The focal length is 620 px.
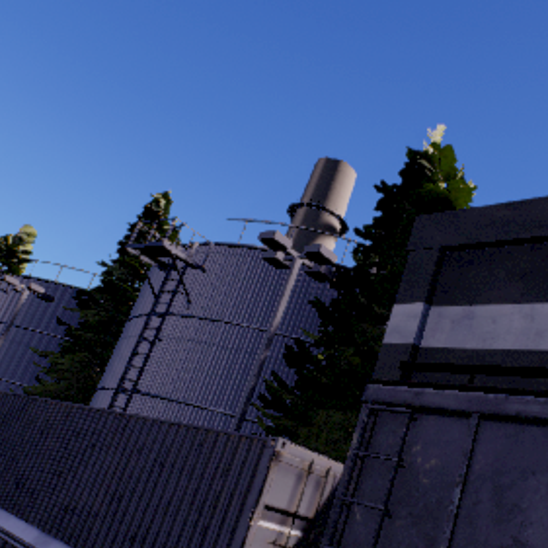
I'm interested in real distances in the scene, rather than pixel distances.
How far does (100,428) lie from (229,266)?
1212 centimetres

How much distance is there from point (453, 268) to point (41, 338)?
29717mm

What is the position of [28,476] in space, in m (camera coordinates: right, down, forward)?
(-4.90, 4.23, 13.63)

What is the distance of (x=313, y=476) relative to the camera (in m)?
8.74

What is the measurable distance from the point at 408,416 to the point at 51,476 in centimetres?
899

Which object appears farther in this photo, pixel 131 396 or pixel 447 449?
pixel 131 396

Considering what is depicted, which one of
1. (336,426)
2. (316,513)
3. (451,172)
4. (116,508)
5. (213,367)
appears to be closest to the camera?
(316,513)

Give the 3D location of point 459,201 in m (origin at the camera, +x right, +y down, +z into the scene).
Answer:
(5.89, -2.24, 19.11)

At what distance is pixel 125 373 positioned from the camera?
23918 millimetres

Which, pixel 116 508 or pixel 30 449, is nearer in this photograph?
pixel 116 508

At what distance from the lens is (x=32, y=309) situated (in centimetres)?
3922

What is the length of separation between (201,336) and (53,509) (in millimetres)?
11062

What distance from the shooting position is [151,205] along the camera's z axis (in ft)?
121

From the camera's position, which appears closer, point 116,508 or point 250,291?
point 116,508

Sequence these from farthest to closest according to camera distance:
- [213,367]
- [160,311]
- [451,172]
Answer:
[160,311], [213,367], [451,172]

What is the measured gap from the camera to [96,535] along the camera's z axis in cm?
1063

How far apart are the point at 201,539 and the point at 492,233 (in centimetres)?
878

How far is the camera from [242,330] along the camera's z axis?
22.3 meters

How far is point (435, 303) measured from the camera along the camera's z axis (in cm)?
1392

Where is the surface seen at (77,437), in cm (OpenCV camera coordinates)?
(-372, 326, 1286)

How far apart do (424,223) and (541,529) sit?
35.9 ft

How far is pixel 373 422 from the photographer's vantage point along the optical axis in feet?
22.2

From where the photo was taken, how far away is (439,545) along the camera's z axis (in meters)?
5.48
